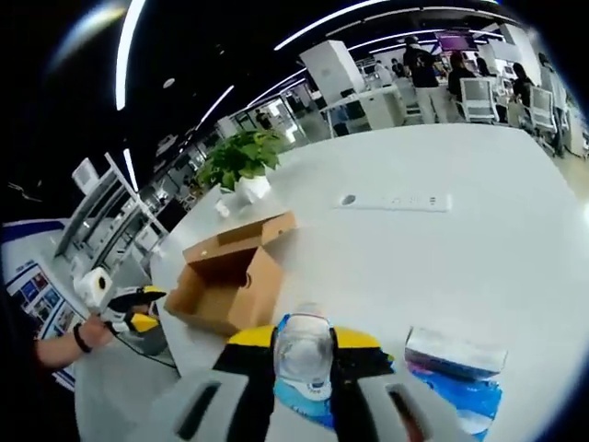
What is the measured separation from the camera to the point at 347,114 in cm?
351.0

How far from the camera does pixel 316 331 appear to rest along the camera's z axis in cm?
9.7

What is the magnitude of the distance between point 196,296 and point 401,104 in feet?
10.549

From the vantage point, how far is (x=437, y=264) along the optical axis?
24.6cm

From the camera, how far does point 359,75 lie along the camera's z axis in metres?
3.763

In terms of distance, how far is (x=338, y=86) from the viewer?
3938 millimetres

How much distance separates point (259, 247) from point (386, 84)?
5.302 metres

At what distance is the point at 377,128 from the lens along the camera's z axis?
259.2 cm

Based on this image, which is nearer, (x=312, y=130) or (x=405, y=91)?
(x=405, y=91)

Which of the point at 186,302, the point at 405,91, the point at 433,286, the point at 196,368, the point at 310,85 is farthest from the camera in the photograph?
the point at 310,85

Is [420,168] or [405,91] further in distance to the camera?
[405,91]

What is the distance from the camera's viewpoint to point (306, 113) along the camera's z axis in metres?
4.998

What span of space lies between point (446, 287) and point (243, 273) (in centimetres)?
40.8

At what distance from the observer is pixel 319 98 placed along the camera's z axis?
14.902ft

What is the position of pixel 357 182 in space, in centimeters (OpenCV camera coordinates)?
(15.6, -15.4, 52.5)

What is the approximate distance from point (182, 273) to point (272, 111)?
6.160 metres

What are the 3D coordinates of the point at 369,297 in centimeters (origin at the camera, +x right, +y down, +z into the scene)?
(10.1, 9.3, 27.2)

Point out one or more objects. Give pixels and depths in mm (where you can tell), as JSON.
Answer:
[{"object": "tissue pack", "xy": [455, 350]}, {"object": "bottle", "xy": [305, 354], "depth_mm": 86}, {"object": "box", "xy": [230, 281], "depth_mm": 463}, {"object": "power strip", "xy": [397, 199], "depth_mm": 396}, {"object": "blue pack", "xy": [461, 391]}]
